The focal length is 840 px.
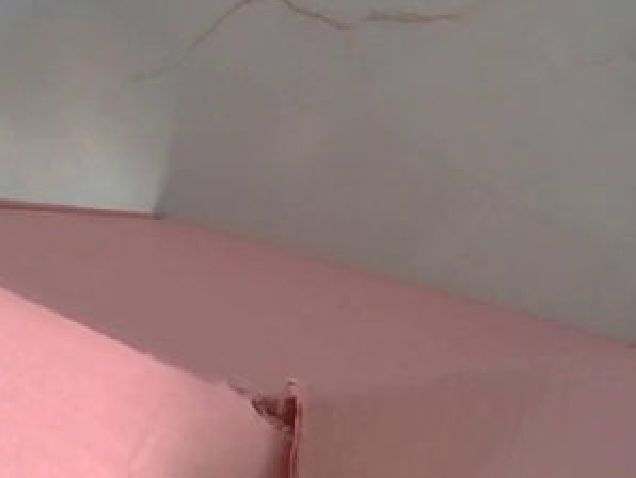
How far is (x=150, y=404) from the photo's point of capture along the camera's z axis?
0.094 meters

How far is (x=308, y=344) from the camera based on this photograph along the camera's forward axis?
111 mm

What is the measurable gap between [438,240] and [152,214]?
0.323 feet

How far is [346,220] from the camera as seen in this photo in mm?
207

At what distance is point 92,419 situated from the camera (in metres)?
0.101

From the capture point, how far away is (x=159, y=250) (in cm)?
18.2

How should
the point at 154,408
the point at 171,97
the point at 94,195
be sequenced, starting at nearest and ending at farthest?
1. the point at 154,408
2. the point at 171,97
3. the point at 94,195

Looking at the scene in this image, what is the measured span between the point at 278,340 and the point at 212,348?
0.011m

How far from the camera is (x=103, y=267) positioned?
5.88 inches

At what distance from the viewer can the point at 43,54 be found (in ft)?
0.986

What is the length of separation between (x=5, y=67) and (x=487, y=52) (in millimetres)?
207

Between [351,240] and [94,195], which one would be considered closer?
[351,240]

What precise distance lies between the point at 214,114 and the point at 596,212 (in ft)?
0.373

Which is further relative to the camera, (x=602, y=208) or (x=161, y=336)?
(x=602, y=208)

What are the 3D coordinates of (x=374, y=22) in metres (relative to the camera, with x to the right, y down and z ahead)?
(0.013, -0.052, 0.207)

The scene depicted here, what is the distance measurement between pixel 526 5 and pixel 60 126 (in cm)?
17.2

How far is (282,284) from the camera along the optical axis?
0.531 feet

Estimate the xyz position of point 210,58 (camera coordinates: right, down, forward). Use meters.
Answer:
(-0.031, -0.052, 0.243)

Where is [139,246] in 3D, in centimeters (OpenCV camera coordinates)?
(-3.9, 0.2, 18.2)

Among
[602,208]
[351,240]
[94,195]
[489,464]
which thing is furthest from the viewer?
[94,195]

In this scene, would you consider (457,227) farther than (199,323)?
Yes

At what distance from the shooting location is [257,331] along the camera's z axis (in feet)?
0.376

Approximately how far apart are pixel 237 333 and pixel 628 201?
0.090 meters
